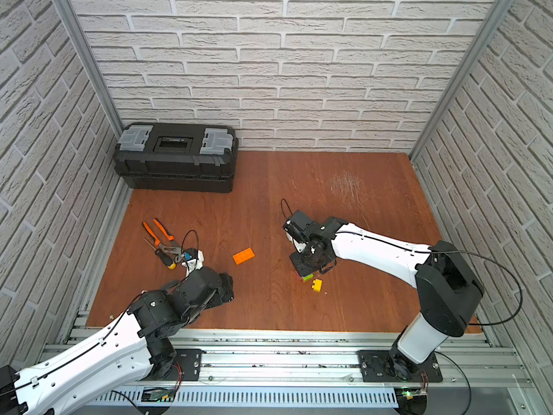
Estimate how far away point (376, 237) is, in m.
0.57
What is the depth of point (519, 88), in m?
0.76
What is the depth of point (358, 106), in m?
1.10
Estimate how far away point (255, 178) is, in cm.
116.1
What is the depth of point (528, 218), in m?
0.73
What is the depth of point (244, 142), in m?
1.23
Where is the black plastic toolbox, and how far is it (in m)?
(178, 156), 0.984 m
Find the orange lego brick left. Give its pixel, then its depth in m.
(247, 254), 0.947 m
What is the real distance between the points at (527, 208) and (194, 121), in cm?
104.6
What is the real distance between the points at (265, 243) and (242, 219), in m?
0.12
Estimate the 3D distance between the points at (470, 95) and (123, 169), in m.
1.16
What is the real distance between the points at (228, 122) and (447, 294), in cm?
90.3
